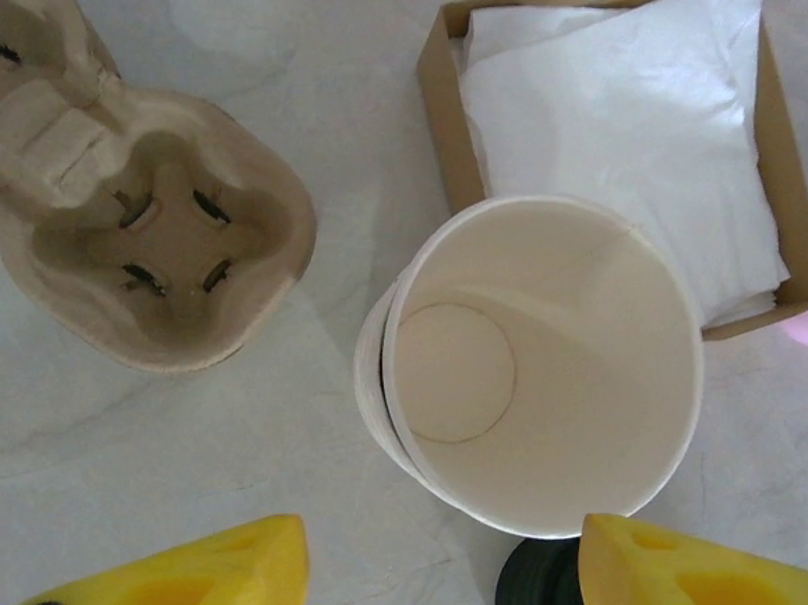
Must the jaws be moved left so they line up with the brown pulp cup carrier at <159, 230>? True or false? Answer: True.
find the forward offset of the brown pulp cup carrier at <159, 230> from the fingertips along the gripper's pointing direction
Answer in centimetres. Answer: 19.1 cm.
